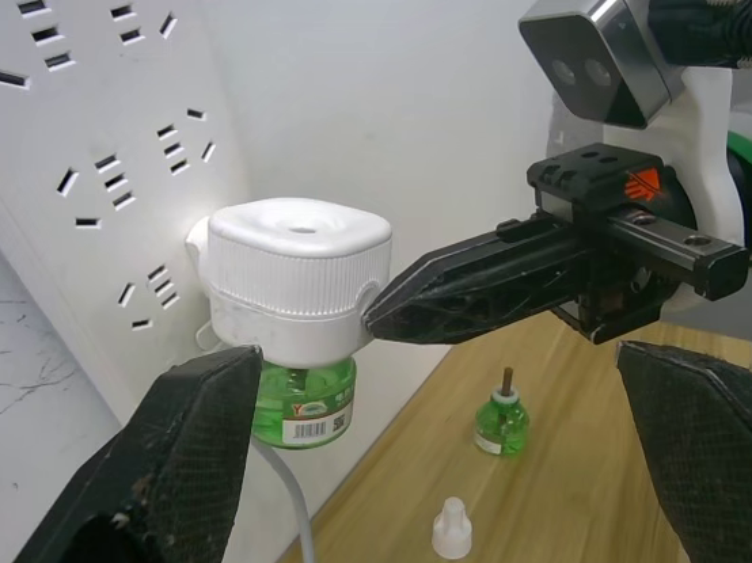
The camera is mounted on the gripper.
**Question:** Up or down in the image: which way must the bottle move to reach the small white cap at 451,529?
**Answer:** down

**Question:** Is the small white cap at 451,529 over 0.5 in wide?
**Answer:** yes

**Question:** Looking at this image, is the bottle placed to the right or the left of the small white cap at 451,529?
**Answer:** left

